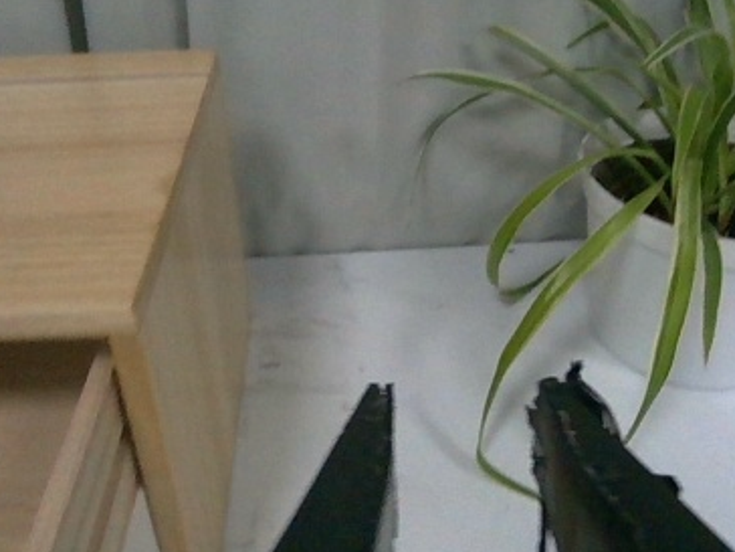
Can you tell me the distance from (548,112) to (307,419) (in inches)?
11.45

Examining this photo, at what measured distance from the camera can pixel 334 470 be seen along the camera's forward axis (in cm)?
8.3

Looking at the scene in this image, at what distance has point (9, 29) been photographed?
0.526m

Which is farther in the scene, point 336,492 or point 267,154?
point 267,154

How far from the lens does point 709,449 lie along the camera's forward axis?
513 mm

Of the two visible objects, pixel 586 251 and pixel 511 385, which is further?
pixel 511 385

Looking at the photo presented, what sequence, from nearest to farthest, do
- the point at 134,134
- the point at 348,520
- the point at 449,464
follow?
1. the point at 348,520
2. the point at 134,134
3. the point at 449,464

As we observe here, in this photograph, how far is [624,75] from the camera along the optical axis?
1.807 feet

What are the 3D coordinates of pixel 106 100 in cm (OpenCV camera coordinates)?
(-14.4, -9.7, 43.5)

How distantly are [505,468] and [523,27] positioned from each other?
30.4cm

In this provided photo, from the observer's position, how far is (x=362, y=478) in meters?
0.081

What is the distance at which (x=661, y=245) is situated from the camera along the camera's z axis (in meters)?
0.483

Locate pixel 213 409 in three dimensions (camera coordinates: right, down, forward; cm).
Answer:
(-8.1, 6.9, 42.7)

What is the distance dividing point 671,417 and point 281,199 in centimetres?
33.5

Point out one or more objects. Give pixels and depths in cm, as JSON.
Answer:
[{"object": "potted plant", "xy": [687, 124], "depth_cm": 45.8}]

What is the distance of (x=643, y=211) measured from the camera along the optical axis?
480 millimetres

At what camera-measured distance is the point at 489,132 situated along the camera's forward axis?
2.033 ft

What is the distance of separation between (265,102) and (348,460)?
1.758ft
